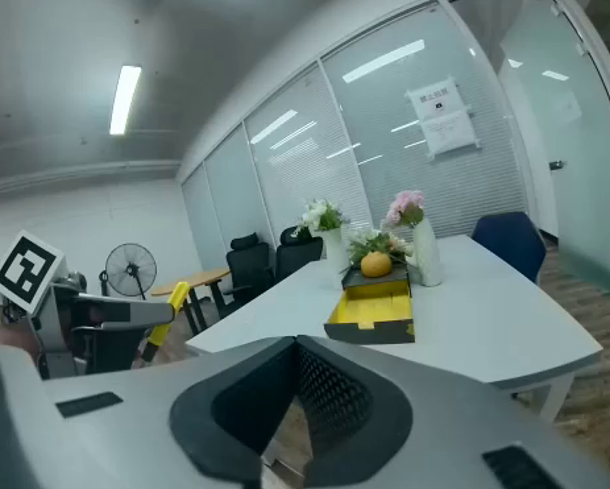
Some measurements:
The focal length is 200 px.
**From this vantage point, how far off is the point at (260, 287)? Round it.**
Somewhere near 177 cm.

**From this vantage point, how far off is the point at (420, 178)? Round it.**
Somewhere near 121 cm.

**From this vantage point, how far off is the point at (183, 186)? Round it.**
Somewhere near 333 cm.

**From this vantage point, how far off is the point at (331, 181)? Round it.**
Somewhere near 159 cm.

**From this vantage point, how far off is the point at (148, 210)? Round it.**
Somewhere near 305 cm.

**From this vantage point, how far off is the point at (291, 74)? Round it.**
Somewhere near 150 cm.

